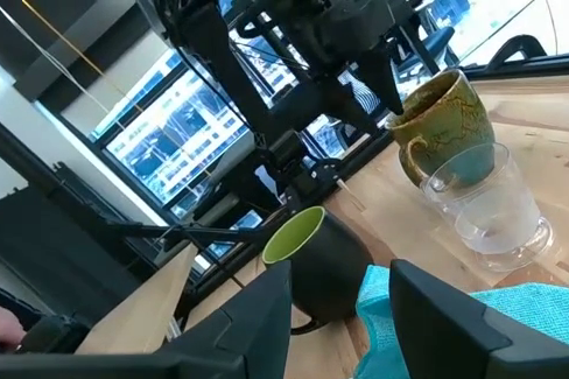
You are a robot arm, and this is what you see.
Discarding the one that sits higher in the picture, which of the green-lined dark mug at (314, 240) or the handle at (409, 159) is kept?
the green-lined dark mug
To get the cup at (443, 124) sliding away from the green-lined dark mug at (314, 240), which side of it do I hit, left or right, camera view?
left
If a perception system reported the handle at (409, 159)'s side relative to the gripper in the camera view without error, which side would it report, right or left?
right
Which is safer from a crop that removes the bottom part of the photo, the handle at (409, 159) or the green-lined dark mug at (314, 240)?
the handle
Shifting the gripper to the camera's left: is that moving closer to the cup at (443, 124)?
no
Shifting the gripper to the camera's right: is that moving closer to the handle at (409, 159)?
yes
